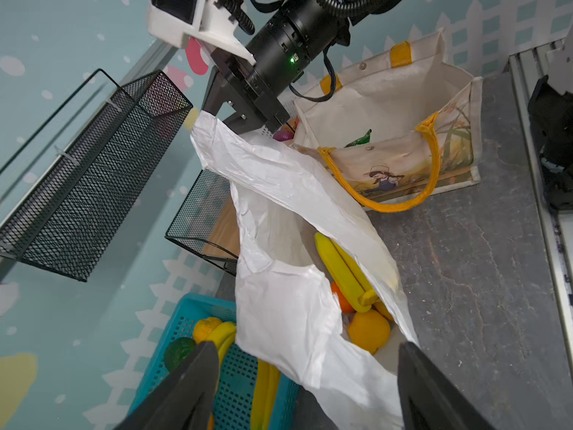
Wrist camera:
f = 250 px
(1) Hauling the wrinkled yellow-orange round fruit @ (x=369, y=329) over to the banana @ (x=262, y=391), which side of the wrinkled yellow-orange round fruit @ (x=369, y=329) is the trailing side, right or left?
Solution: right
(2) If the banana were exchanged with the wrinkled yellow-orange round fruit @ (x=369, y=329), would the banana have to travel rightward in the camera's view?
Solution: yes
